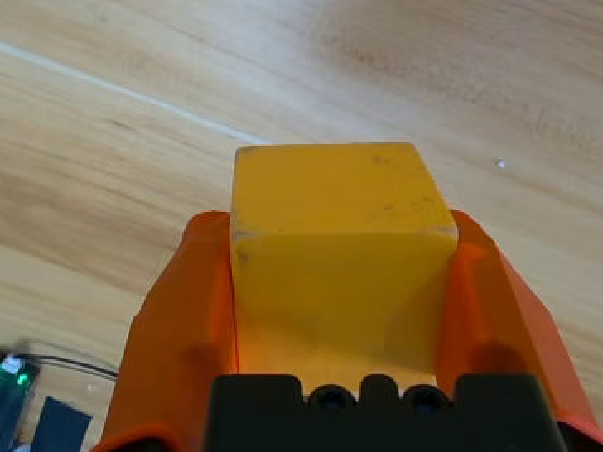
Which object has the greater depth, pixel [146, 394] or pixel [303, 166]?
Answer: Looks like pixel [303, 166].
Can you tell how far pixel [19, 70] is from the camera? (Unit: inches)
Answer: Roughly 9.7 in from the viewpoint.
Is it more than 20 in from the camera to pixel [574, 45]? Answer yes or no.
Answer: No
Next, the distance between pixel [303, 166] and pixel [19, 70]. (Unit: inches)
Answer: Looks like 6.2 in.
